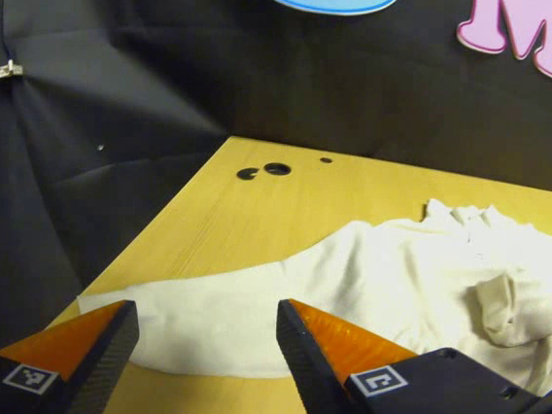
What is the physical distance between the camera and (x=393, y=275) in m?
0.351

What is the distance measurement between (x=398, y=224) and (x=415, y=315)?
0.632 feet

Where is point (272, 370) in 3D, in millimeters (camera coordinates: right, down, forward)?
(6, 173, 253)

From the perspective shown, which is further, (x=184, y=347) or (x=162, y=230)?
(x=162, y=230)

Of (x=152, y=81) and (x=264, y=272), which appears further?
(x=152, y=81)

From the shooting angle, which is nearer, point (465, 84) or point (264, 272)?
point (264, 272)

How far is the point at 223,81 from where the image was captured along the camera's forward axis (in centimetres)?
58.8

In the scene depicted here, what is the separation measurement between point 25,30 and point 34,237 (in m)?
0.513

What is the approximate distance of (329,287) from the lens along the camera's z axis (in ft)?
1.158

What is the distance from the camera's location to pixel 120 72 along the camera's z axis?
1.759 feet

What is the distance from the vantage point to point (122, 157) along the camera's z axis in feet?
2.054

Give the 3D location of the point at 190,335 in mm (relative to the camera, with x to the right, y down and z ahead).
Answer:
(-75, 146, 274)

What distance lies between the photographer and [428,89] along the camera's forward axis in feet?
1.761

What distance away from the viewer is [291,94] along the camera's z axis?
23.63 inches

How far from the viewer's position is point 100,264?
668 mm

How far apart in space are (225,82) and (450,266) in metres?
0.563

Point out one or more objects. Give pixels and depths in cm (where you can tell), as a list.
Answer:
- folded cuff (502, 296)
- table (250, 209): 48.5 cm
- garment (386, 267): 35.8 cm
- outstretched sleeve (191, 321): 28.8 cm

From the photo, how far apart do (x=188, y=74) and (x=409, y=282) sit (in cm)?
59.1
